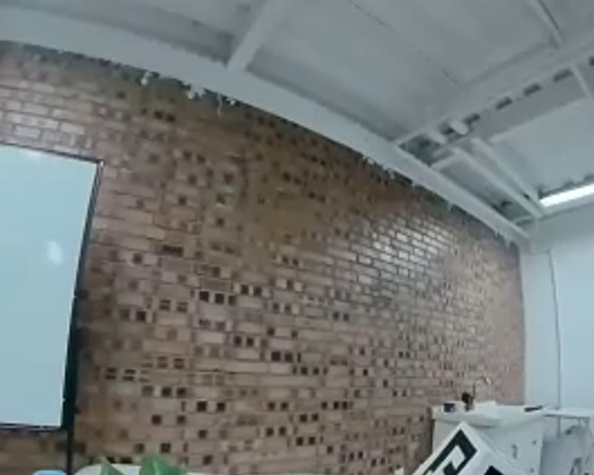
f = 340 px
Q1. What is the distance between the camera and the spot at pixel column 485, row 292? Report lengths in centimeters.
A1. 298.3 cm.

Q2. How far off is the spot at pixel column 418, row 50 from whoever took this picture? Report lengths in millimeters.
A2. 2082 mm.

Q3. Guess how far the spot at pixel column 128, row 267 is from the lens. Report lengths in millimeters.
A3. 1304 mm.

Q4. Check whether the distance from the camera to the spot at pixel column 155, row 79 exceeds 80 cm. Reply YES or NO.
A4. YES.

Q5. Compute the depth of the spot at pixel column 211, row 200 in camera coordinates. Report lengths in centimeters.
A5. 163.2 cm.

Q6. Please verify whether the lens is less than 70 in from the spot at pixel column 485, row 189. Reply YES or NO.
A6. NO.

